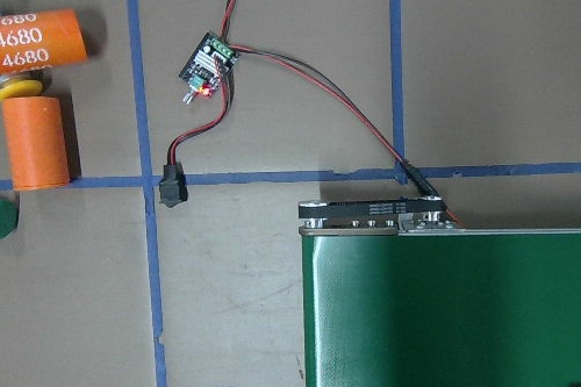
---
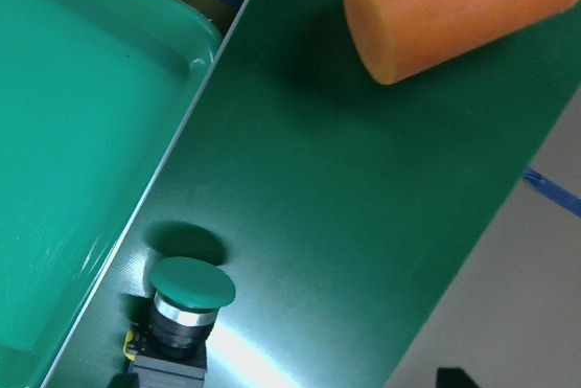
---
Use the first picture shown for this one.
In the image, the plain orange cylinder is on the left.
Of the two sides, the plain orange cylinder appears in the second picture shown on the right.
